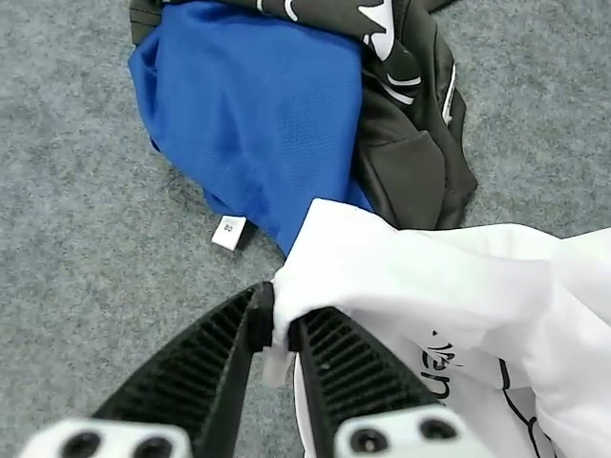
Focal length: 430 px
lens-to-blue shirt at <259, 106> distance:
0.183 meters
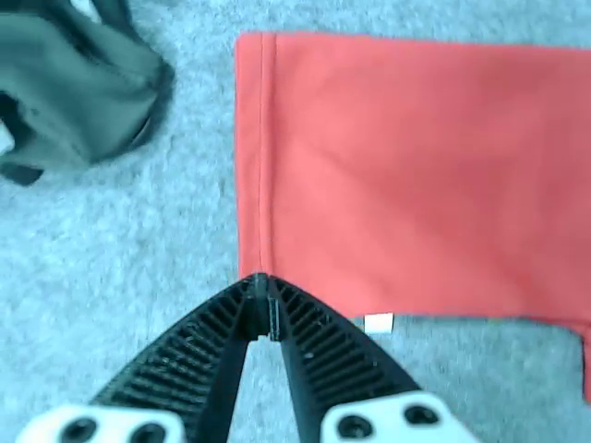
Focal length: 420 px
lens-to-red shirt at <406, 176> distance:
0.220 meters
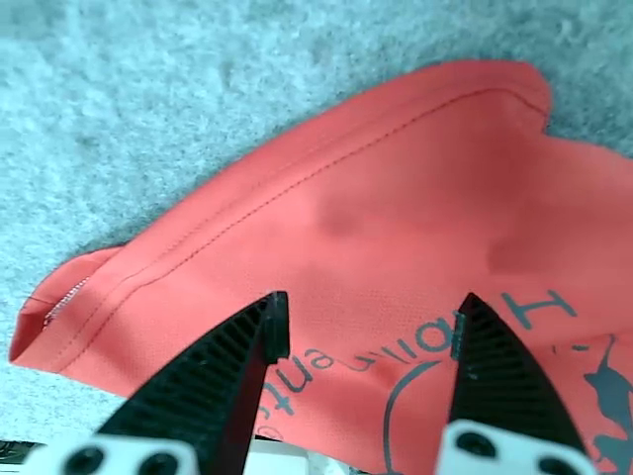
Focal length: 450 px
lens-to-red shirt at <396, 208> distance:
0.141 meters
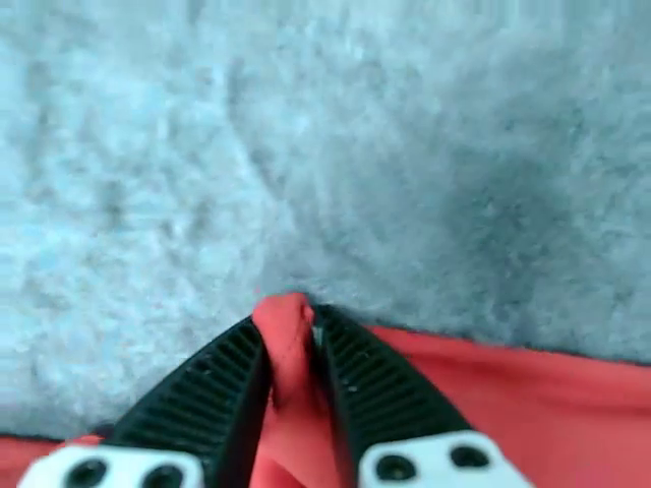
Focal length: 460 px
lens-to-red shirt at <286, 346> distance:
0.117 meters
